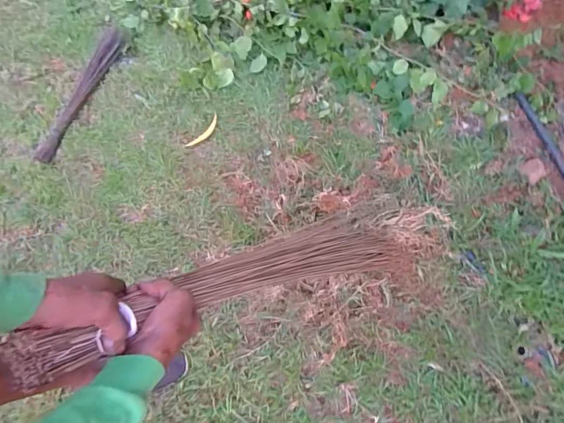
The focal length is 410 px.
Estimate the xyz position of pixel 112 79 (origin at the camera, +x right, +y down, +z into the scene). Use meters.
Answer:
(-0.607, -0.478, 1.536)

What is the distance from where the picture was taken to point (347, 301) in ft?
2.884

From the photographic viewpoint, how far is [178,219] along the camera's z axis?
3.870 feet

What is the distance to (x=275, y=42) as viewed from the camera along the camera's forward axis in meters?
1.320

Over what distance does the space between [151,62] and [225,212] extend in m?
0.744

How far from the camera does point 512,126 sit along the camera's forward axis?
1.096 metres

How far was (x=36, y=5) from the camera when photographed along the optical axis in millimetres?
1922

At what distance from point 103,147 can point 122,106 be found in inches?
6.85

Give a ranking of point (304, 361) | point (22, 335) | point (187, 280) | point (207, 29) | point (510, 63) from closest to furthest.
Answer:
point (22, 335), point (187, 280), point (304, 361), point (510, 63), point (207, 29)

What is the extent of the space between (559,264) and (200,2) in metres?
1.341

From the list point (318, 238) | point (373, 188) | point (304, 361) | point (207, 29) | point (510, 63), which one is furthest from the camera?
point (207, 29)

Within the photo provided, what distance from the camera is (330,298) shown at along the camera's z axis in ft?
2.903

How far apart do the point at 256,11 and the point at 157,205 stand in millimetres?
676

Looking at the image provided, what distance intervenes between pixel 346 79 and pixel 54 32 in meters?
1.280

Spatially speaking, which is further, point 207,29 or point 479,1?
point 207,29

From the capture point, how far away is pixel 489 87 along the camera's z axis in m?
1.166

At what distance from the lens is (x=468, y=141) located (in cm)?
110.0

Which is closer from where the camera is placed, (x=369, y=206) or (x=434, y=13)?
(x=369, y=206)

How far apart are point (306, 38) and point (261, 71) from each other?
181mm

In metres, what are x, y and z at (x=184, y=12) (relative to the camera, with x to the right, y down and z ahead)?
(-0.317, -0.659, 1.383)

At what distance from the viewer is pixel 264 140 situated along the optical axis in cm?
123.3

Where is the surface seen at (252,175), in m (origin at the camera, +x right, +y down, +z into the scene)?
(-0.080, -0.101, 1.160)

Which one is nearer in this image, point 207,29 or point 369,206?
point 369,206
